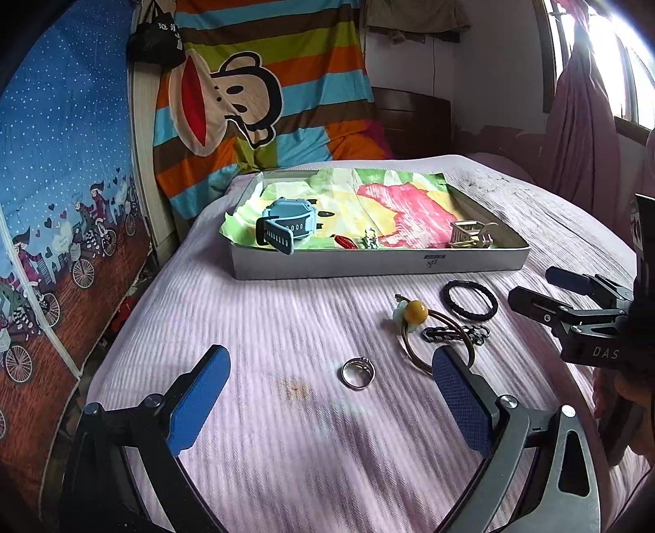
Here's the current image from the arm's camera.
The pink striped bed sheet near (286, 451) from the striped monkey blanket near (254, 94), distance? Best guess: 61.1 in.
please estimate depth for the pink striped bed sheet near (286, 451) About 3.9 in.
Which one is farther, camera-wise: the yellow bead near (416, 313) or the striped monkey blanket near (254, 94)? the striped monkey blanket
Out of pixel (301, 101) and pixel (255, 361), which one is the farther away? Pixel (301, 101), by depth.
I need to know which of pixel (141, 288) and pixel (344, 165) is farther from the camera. Pixel (141, 288), I'd say.
